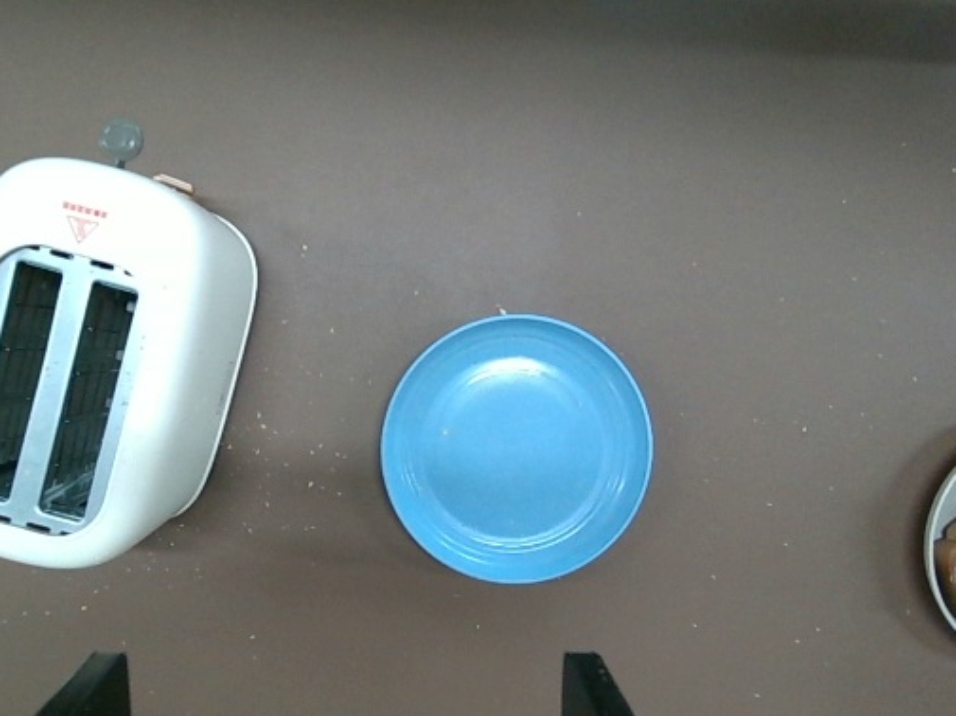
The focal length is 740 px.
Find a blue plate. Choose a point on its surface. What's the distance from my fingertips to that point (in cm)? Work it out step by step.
Where the fingertips would meet: pixel (348, 668), depth ≈ 16.4 cm
Blue plate: pixel (515, 447), depth ≈ 55.3 cm
Forward = object depth - fingertip depth = 55.3 - 16.4 = 38.9 cm
Right of the fingertips ≈ 10.2 cm
Down from the fingertips ≈ -1.9 cm
Distance = √(forward² + right² + down²) = √(38.9² + 10.2² + (-1.9)²) = 40.3 cm
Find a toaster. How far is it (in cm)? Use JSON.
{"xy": [78, 368], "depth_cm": 40.3}
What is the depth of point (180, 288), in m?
0.388
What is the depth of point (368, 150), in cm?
54.3
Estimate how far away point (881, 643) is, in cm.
57.8
